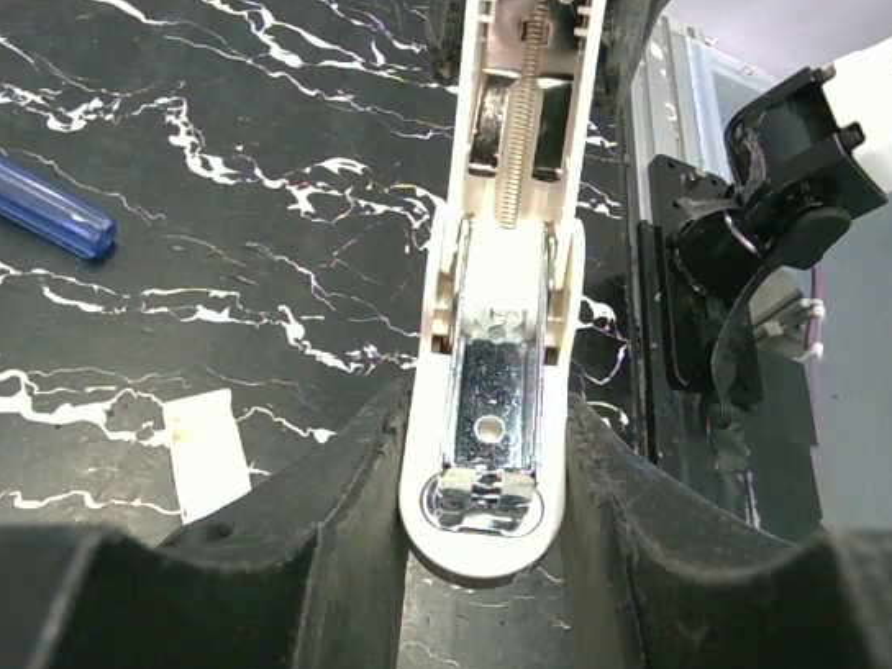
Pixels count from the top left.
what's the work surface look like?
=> Black with white marble-style veining
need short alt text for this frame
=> Wrist camera view of dark gripper fingers around an opened white stapler above a black marbled surface, with a blue cylindrical object at the left.
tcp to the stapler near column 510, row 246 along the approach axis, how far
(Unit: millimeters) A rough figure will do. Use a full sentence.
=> The forward distance from the fingertips along the approach axis to the stapler near column 510, row 246 is 9 millimeters.
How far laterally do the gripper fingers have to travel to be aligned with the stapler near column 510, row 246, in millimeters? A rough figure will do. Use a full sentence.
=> Lining my fingers up with the stapler near column 510, row 246 takes a sideways move of 5 millimeters to the right.
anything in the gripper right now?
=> Yes, it's holding an open white stapler with its metal spring and tray showing.
